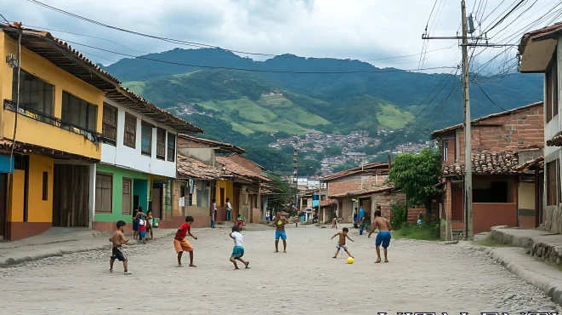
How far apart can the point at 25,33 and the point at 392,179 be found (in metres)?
22.9

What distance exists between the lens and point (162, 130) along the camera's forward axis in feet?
116

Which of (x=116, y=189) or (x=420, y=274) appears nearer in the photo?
(x=420, y=274)

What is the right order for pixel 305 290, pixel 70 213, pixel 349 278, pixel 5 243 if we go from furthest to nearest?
pixel 70 213 > pixel 5 243 > pixel 349 278 > pixel 305 290

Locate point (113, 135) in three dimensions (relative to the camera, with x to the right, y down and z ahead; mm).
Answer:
(-6791, -878, 28526)

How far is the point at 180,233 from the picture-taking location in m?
17.1

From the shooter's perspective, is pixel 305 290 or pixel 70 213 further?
pixel 70 213

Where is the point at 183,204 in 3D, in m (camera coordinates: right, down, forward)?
(-5.39, 2.60, 38.90)

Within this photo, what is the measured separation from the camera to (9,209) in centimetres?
2135

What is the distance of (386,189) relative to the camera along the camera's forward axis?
49889mm

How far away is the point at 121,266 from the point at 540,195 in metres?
17.7

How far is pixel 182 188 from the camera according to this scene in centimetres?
3964

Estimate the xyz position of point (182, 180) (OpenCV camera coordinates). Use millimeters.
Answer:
(-5471, 1297, 39133)

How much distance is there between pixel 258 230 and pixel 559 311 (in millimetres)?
35258

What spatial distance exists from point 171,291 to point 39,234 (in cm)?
1304

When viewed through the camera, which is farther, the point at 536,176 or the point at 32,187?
the point at 536,176

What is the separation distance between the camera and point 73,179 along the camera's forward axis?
26775 mm

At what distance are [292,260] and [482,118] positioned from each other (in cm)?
2020

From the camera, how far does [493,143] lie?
3711 centimetres

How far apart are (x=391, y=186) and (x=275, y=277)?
36047 millimetres

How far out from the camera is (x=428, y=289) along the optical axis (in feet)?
41.2

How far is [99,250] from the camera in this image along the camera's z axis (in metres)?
21.7

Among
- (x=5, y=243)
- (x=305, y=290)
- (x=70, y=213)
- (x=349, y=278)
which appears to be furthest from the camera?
(x=70, y=213)
